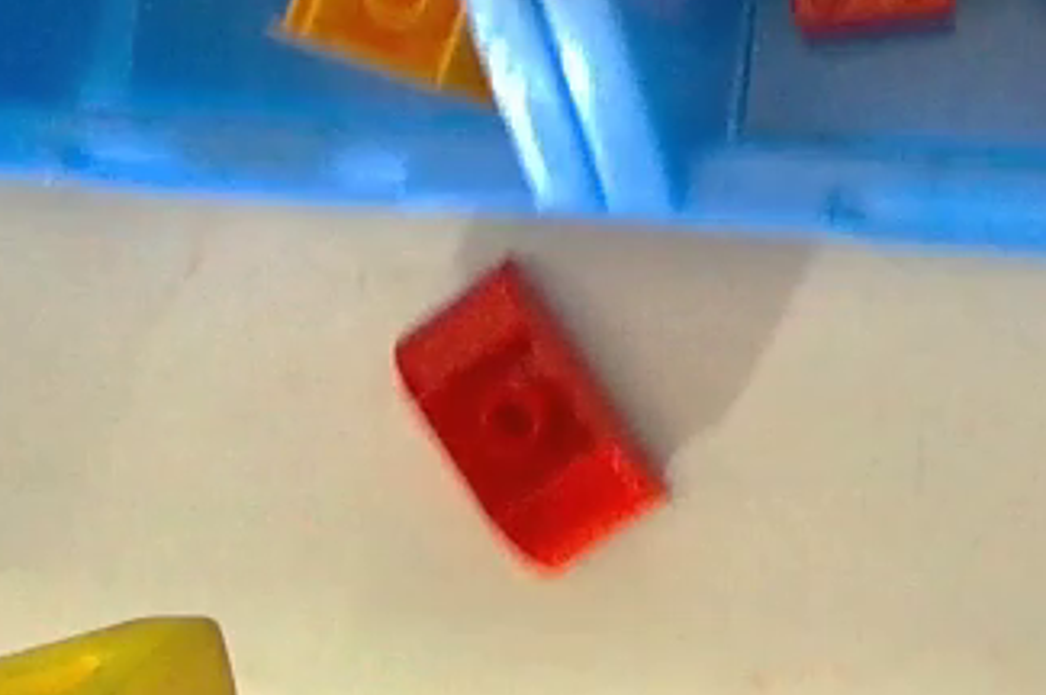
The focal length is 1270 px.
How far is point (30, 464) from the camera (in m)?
0.310
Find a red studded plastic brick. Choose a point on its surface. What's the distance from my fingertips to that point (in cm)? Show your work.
Where the fingertips would meet: at (710, 683), depth ~ 9.4 cm
Red studded plastic brick: at (529, 432), depth ~ 26.3 cm
Forward = object depth - fingertip depth = 26.3 - 9.4 = 16.9 cm
Right of the fingertips ~ -3.5 cm
Down from the fingertips ~ 0.8 cm
Total distance = sqrt(forward**2 + right**2 + down**2) = sqrt(16.9**2 + (-3.5)**2 + 0.8**2) = 17.3 cm
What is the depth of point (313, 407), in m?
0.295
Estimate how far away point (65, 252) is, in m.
0.311
